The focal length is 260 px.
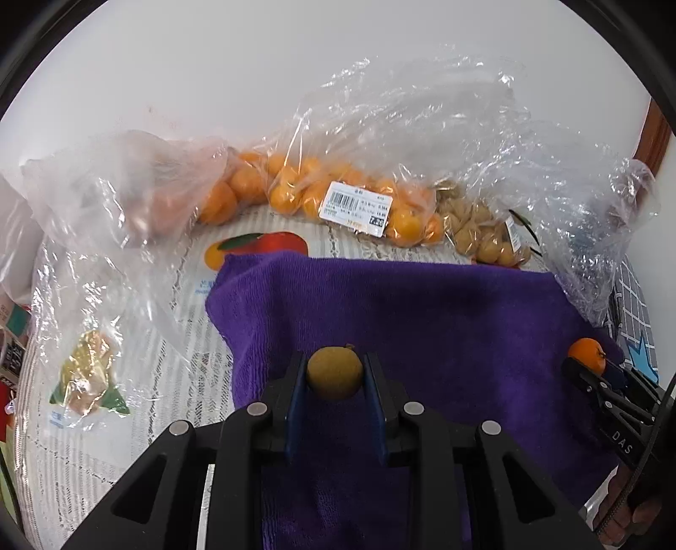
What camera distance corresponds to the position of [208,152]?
7.50 inches

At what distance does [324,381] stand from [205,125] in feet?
0.966

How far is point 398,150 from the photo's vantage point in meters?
0.220

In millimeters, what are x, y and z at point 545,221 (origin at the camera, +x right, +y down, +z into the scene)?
(218, -74, 196)

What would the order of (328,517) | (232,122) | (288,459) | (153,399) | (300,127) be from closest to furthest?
(288,459) < (328,517) < (153,399) < (300,127) < (232,122)

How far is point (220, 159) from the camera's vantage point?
0.624 ft

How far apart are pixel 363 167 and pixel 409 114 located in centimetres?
8.0

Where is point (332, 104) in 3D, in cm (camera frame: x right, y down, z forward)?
(-0.2, -17.6, 19.7)

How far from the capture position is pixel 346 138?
0.695 ft

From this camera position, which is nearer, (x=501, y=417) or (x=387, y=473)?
(x=387, y=473)

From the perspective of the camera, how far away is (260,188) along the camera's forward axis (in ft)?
0.737

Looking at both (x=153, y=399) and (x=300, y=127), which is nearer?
(x=153, y=399)

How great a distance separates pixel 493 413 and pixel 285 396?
148mm

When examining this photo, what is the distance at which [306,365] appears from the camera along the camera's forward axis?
0.111m

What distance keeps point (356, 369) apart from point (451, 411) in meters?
0.087

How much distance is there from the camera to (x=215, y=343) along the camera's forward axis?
15.3 centimetres

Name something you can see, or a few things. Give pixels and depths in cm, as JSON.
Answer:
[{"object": "small brown longan", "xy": [335, 372], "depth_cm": 10.2}, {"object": "purple towel", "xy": [423, 322], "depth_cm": 17.5}]

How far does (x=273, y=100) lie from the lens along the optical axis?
217 millimetres
